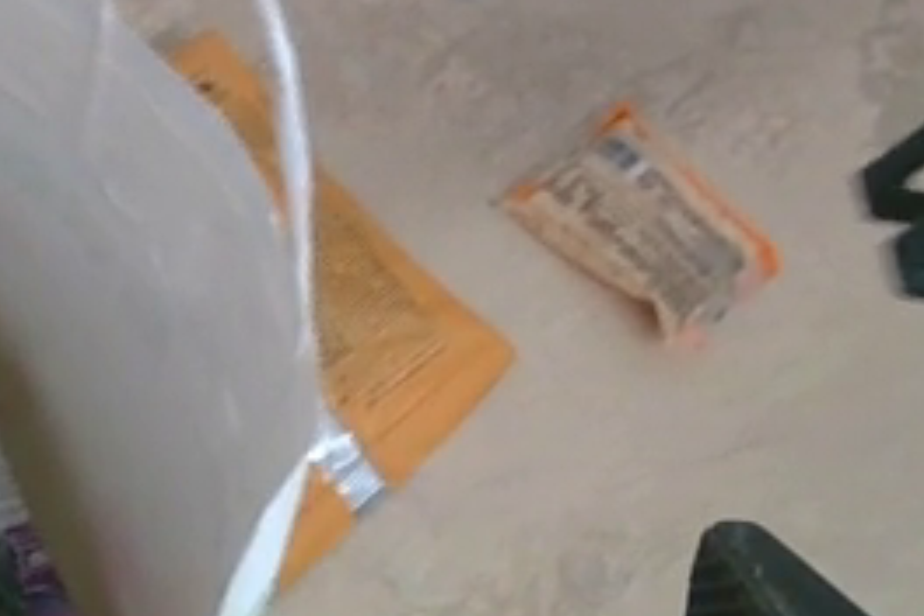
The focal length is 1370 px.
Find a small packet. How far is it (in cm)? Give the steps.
Location: (624, 208)
Edge pixels: (568, 155), (727, 314)
Span in the image = √((727 − 568)² + (314 − 155)²) = 225 px
Physical span ≈ 8.9 cm
Distance = focal length × physical span ÷ span in the image = 1370 × 8.9 ÷ 225 = 54.2 cm
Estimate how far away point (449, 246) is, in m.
0.547
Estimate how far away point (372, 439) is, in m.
0.483
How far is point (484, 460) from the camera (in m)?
0.500
